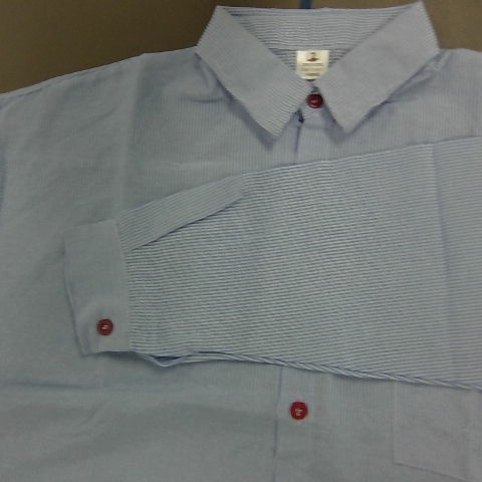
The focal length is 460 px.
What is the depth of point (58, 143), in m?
0.390
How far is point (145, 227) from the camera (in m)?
0.373
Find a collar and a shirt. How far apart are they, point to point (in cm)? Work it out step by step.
Collar: at (391, 42), depth: about 36.7 cm
Shirt: at (201, 263), depth: about 36.4 cm
Offset in the image plane: about 23.0 cm
Depth offset = 36.7 - 36.4 = 0.3 cm
Straight-line distance = sqrt(offset in the image plane^2 + depth offset^2) = sqrt(23.0^2 + 0.3^2) = 23.0 cm
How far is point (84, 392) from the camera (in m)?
0.358
